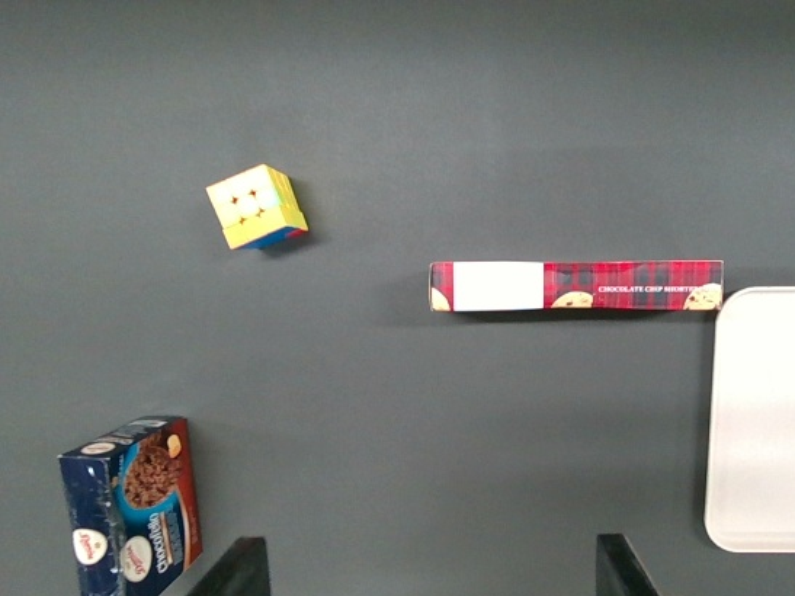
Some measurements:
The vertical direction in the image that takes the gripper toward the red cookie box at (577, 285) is up.
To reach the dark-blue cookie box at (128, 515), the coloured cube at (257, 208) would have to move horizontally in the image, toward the left.
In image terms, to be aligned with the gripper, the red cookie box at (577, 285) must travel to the left.
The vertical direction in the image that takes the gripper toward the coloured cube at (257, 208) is up.
